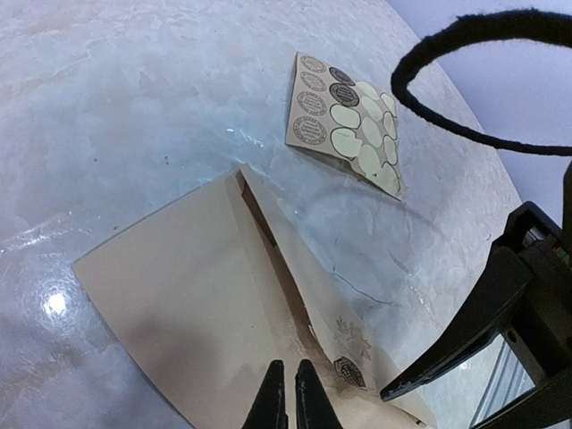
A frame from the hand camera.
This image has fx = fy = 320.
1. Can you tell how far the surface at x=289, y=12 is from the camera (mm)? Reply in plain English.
That's 279 millimeters.
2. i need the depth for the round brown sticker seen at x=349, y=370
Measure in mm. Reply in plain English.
Maybe 154 millimeters.
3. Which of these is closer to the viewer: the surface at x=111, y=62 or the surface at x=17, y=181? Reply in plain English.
The surface at x=17, y=181.
